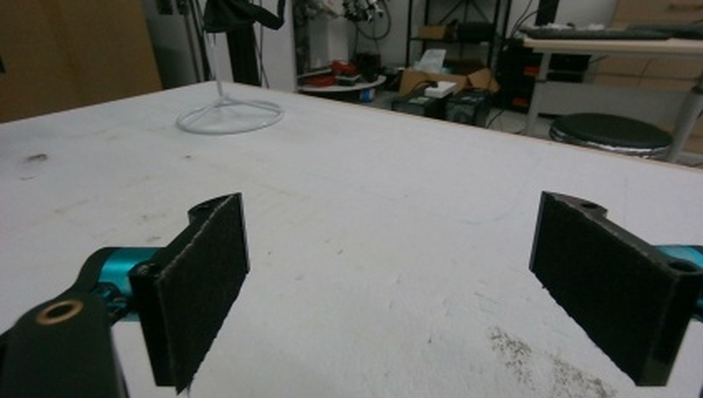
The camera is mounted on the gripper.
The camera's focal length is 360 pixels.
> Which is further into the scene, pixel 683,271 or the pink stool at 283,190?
not in the image
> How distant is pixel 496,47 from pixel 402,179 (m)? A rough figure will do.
2.97
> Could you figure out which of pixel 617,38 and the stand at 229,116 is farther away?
pixel 617,38
